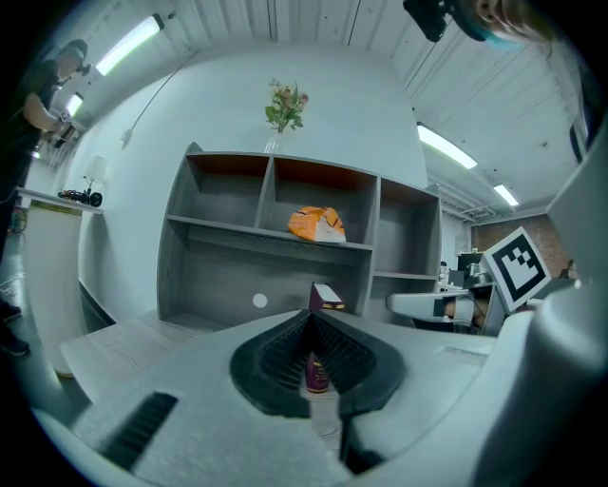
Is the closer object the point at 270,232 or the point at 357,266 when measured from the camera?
the point at 270,232

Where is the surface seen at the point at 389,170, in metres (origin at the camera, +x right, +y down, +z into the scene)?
(0.346, -0.300, 0.521)

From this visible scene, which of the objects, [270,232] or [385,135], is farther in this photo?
[385,135]

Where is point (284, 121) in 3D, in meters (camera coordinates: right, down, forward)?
(-0.079, -0.425, 0.415)

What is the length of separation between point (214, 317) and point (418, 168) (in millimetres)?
1079

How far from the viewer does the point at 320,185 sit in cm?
49.9

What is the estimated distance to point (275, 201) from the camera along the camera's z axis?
1.574ft

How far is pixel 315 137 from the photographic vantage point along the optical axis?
1.673 ft

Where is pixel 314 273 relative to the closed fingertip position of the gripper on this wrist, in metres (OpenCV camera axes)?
(0.019, 0.054, 0.367)

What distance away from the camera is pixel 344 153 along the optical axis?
51.2 centimetres

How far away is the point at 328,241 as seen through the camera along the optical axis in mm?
326

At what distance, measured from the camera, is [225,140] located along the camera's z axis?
1.626 feet

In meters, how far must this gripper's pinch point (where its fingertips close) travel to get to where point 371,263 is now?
0.299

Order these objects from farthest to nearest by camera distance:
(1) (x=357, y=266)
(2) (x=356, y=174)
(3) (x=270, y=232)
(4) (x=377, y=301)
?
(4) (x=377, y=301) → (1) (x=357, y=266) → (2) (x=356, y=174) → (3) (x=270, y=232)

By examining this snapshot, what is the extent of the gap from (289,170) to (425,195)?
468 millimetres

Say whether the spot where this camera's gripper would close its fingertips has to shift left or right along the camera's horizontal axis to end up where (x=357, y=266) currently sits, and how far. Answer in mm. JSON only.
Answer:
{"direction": "right", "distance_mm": 152}

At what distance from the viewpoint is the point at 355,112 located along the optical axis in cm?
53.2

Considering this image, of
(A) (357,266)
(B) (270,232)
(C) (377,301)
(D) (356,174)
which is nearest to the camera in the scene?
(B) (270,232)

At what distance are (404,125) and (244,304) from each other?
1.128 m

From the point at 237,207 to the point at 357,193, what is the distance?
437 millimetres

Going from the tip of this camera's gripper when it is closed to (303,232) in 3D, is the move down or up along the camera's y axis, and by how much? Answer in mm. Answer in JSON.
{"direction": "up", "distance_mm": 74}

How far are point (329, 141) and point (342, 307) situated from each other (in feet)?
1.953

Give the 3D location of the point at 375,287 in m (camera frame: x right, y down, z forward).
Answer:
(0.255, 0.171, 0.489)

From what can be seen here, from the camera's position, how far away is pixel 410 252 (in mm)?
504

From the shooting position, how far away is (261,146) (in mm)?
498

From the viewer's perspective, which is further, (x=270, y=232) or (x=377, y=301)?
(x=377, y=301)

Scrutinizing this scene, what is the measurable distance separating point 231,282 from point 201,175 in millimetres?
424
